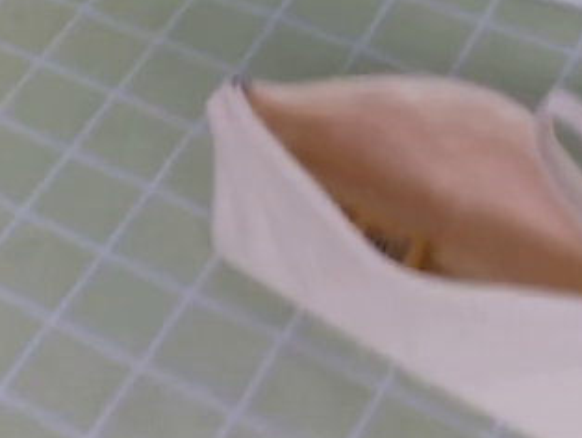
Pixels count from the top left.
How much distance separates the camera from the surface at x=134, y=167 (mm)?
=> I'd estimate 542 mm.
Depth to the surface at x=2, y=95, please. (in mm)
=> It's 571 mm away.
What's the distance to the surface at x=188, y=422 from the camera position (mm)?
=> Maybe 472 mm.
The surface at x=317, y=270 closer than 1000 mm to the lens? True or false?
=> true
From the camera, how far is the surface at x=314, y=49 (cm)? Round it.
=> Maybe 57 cm.
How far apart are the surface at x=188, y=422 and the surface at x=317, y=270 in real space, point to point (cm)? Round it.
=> Just about 9 cm.
